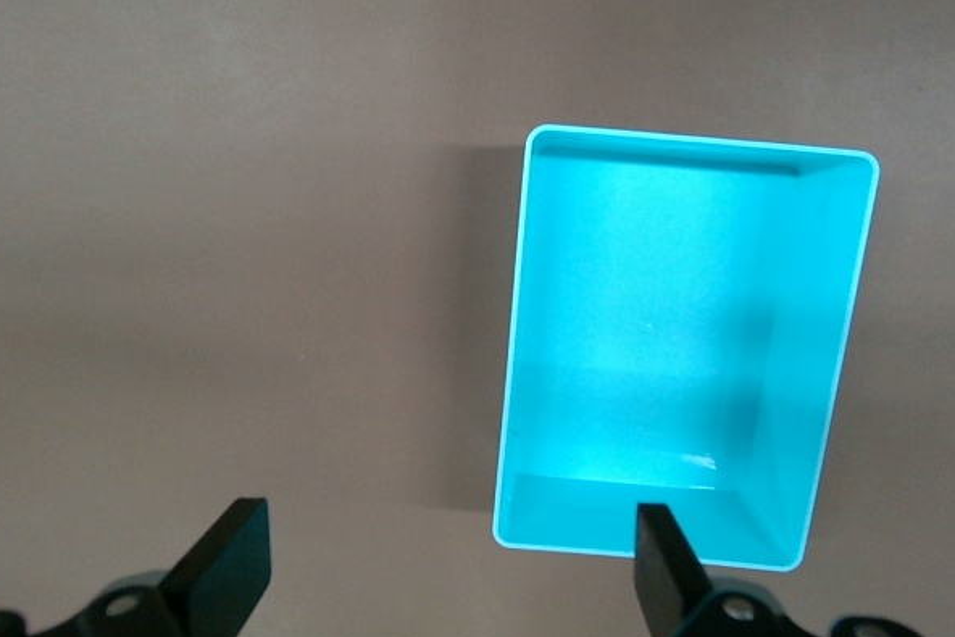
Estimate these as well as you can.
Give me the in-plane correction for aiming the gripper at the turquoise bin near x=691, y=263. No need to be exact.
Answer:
Slide 179 mm right and 36 mm up.
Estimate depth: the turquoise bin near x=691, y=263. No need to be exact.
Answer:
The turquoise bin near x=691, y=263 sits about 534 mm away.
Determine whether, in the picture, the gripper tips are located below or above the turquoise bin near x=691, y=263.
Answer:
The gripper tips appear below the turquoise bin near x=691, y=263 in the picture.
